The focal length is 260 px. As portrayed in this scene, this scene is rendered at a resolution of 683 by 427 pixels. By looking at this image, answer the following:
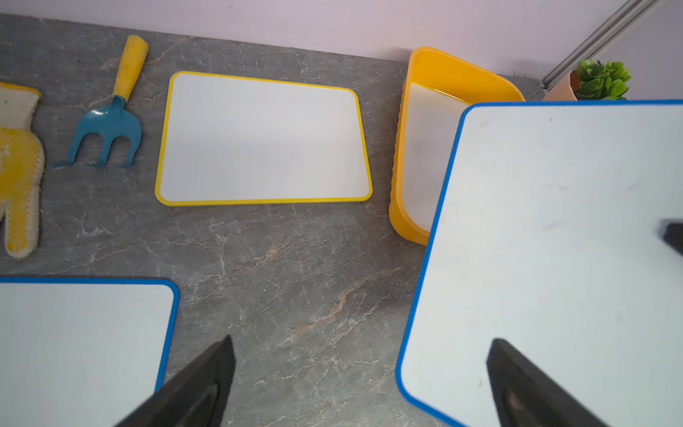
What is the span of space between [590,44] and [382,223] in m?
0.672

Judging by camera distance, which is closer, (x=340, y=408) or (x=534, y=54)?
(x=340, y=408)

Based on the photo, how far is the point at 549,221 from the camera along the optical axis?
0.641 feet

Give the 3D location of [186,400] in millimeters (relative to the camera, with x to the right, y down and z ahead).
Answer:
(-41, 46, 71)

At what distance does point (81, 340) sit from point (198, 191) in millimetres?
186

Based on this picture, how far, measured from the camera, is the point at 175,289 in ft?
1.041

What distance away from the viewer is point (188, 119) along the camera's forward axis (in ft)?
1.284

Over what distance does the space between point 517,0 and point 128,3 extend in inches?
26.86

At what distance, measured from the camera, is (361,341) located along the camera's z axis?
0.343 meters

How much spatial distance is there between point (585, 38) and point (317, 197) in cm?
73.2

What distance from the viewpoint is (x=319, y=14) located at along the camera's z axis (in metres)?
0.462

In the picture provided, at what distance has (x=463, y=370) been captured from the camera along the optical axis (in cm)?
19.5

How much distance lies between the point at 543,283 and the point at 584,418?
0.515ft

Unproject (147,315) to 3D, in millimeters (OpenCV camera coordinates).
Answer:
(-217, 107, 305)

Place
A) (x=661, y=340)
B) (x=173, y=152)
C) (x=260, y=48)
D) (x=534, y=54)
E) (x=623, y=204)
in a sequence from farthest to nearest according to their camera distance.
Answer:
1. (x=534, y=54)
2. (x=260, y=48)
3. (x=173, y=152)
4. (x=623, y=204)
5. (x=661, y=340)

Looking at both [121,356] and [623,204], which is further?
[121,356]

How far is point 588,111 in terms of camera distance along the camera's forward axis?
7.96 inches

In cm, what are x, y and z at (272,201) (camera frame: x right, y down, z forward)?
(-9.7, -1.6, 37.8)

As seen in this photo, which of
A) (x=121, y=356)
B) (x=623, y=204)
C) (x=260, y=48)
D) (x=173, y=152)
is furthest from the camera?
(x=260, y=48)

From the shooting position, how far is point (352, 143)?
1.451ft

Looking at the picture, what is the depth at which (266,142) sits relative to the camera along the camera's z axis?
40.8cm

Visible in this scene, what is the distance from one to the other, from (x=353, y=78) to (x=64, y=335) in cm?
52.2

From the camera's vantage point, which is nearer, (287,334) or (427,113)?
(287,334)
